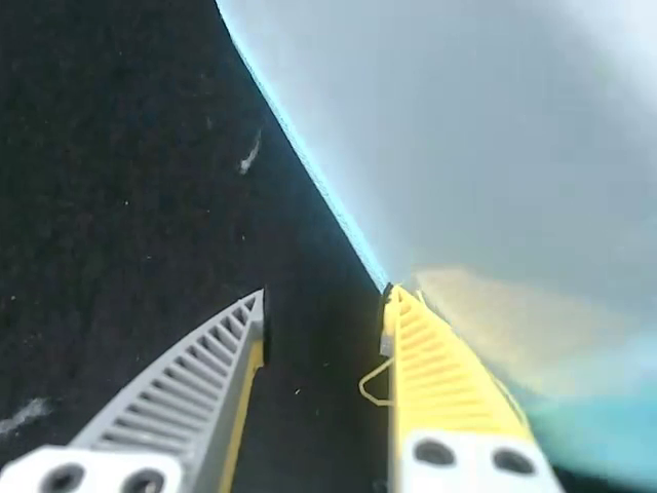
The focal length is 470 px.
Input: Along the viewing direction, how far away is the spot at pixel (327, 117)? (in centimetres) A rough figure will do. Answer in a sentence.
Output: The distance from the camera to the spot at pixel (327, 117) is 18 centimetres.
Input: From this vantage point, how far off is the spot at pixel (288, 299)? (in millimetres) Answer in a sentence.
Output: The spot at pixel (288, 299) appears at a camera distance of 176 millimetres.
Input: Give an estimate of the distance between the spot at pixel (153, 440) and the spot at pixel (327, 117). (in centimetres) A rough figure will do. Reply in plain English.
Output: Straight-line distance, the spot at pixel (153, 440) to the spot at pixel (327, 117): 14 centimetres.
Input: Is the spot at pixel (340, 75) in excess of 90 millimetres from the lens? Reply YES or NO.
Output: YES
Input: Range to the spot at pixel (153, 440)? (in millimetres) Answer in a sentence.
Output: The spot at pixel (153, 440) lies at roughly 80 millimetres from the camera.
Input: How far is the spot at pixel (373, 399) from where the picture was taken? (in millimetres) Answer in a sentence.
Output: The depth of the spot at pixel (373, 399) is 165 millimetres.
